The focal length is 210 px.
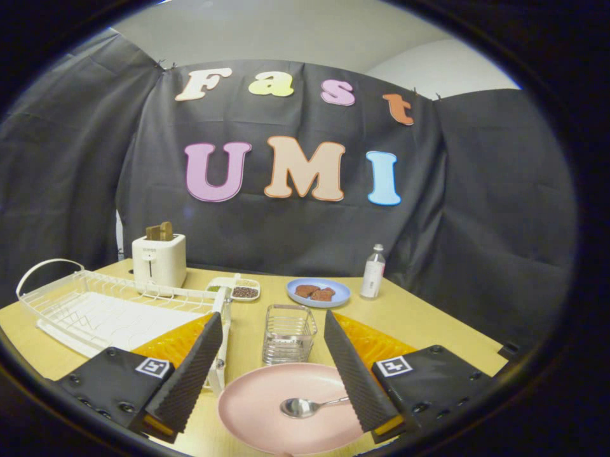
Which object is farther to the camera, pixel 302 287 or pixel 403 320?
pixel 302 287

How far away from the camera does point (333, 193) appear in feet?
3.246

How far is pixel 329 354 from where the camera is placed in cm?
33.0

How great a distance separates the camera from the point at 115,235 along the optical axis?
66.8 centimetres

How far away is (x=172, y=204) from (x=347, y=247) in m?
0.852

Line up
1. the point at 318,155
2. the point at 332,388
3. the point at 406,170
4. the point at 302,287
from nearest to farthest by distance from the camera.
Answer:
the point at 332,388
the point at 302,287
the point at 318,155
the point at 406,170

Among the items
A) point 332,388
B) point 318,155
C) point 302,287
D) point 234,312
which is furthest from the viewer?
point 318,155

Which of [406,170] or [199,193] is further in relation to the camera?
[406,170]

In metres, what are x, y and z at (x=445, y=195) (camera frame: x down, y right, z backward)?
(-0.255, 0.936, -1.135)

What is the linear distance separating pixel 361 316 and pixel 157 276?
21.45 inches

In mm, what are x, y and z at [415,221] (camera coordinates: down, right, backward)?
(-56, 663, -1116)

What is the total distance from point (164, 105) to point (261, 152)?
624mm

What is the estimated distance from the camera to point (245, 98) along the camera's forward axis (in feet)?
2.732

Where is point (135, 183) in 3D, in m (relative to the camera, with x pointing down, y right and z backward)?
(-0.255, -0.766, -0.698)

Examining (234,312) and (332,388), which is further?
(234,312)

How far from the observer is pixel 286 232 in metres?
0.943

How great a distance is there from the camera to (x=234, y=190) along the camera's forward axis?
0.855 m

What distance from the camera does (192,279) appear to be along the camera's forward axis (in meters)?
0.618

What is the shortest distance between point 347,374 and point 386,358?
0.021 meters

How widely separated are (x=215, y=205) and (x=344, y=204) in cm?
60.7

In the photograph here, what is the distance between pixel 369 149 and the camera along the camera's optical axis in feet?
3.400

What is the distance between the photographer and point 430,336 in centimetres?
36.5

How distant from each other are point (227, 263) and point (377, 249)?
642 mm
